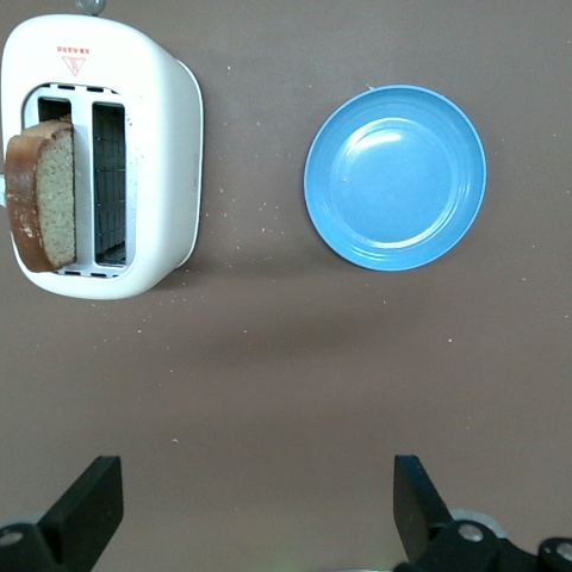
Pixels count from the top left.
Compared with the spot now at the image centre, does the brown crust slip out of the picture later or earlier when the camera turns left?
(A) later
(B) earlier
(A) later
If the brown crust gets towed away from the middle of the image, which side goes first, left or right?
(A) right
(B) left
(B) left
